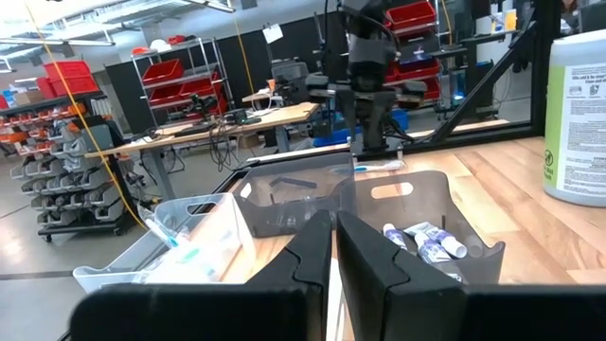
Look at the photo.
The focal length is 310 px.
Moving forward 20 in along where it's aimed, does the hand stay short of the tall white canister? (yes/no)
no
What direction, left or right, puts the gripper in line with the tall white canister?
right
